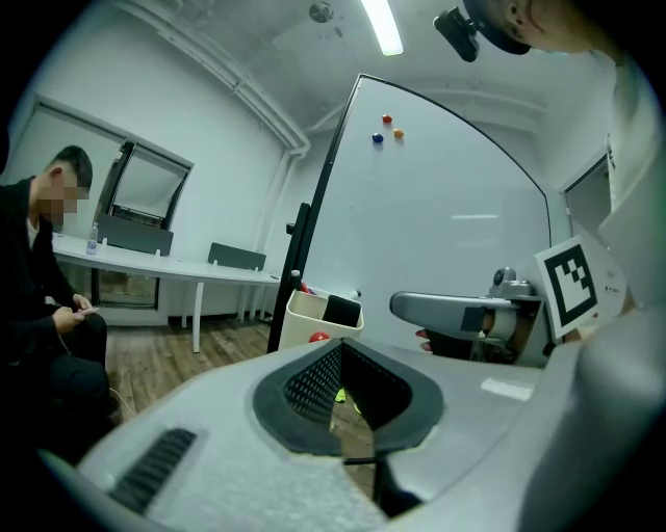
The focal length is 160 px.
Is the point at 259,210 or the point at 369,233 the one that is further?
the point at 259,210

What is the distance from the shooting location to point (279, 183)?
87.25 inches

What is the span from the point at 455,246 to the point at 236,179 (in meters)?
2.314

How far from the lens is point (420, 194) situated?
33.5 cm

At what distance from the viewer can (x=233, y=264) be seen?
5.983 feet

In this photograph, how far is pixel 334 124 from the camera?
2.052 meters

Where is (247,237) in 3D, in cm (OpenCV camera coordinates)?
(-124.1, -38.5, 200.9)

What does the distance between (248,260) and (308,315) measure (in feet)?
6.849

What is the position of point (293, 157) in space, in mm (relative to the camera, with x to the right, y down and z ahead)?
(-697, -1790, 2265)

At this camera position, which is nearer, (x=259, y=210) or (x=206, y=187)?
(x=206, y=187)

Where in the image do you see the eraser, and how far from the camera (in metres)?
(342,309), 0.234 metres

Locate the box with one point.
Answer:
[307,317]

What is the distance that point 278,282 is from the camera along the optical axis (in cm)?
181.9

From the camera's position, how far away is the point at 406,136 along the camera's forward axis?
33.9cm

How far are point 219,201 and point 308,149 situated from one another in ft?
5.188

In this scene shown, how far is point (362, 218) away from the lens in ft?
1.073

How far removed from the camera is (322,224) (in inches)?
12.67

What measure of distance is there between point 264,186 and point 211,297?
1702 mm

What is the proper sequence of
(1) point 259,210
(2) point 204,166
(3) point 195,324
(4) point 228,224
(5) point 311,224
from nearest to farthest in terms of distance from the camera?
(5) point 311,224
(3) point 195,324
(2) point 204,166
(4) point 228,224
(1) point 259,210
